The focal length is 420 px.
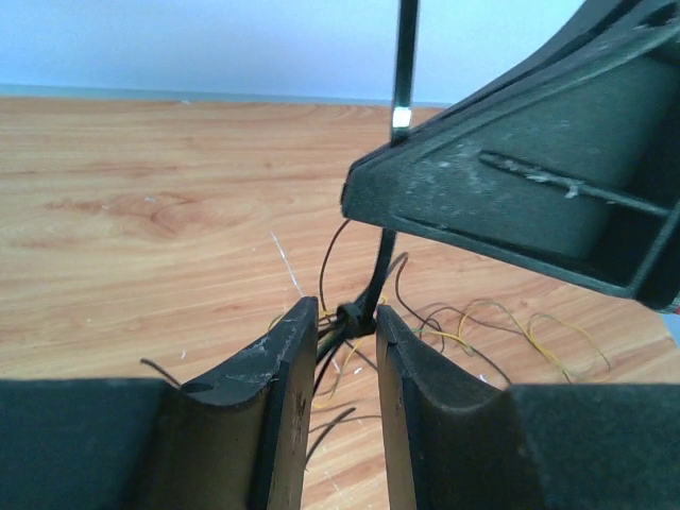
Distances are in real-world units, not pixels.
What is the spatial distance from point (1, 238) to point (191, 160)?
0.605ft

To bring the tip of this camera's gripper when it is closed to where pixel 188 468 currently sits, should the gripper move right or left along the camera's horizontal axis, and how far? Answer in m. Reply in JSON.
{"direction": "left", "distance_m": 0.016}

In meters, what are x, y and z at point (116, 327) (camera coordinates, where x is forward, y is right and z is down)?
(0.351, -0.197, 0.059)

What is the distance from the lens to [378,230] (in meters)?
0.506

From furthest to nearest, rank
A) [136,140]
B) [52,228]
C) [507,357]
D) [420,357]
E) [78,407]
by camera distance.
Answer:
1. [507,357]
2. [136,140]
3. [52,228]
4. [420,357]
5. [78,407]

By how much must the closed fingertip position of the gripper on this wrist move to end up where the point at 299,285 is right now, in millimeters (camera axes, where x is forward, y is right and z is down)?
(284, -49, 9)

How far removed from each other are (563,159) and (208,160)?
1.375ft

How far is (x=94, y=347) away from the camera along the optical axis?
0.339m

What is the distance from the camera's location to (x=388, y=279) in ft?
1.571

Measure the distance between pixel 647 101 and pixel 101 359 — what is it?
38.2cm

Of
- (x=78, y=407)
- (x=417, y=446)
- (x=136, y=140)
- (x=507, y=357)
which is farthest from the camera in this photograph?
(x=507, y=357)

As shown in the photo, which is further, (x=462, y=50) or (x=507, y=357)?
(x=462, y=50)

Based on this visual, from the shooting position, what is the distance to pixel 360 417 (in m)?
0.396

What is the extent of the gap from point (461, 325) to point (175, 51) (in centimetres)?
44.6

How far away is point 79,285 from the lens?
0.355 metres

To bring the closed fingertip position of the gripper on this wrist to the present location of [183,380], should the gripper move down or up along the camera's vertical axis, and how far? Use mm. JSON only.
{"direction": "down", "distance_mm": 86}

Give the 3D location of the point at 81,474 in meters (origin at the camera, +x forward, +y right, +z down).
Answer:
(0.029, -0.019, 0.015)

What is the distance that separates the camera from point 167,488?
3.9 centimetres

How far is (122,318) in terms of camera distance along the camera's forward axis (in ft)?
1.170

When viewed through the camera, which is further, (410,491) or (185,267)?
(185,267)

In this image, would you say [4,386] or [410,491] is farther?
[410,491]

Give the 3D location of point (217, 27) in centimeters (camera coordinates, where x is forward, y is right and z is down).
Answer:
(44.1, -13.9, -24.9)

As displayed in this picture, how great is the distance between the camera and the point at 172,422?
1.55 inches

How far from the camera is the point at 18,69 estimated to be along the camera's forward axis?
0.412 metres

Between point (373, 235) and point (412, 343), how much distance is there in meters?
0.400

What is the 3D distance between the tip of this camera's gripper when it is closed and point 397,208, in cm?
5.6

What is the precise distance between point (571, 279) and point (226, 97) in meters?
0.504
